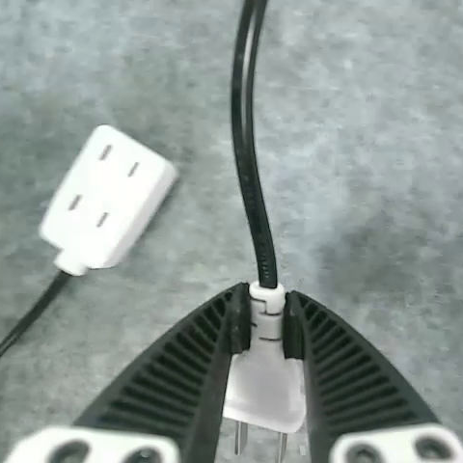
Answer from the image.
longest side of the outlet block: 2in
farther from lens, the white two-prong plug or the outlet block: the outlet block
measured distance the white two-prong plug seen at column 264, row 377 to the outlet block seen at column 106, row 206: 4in
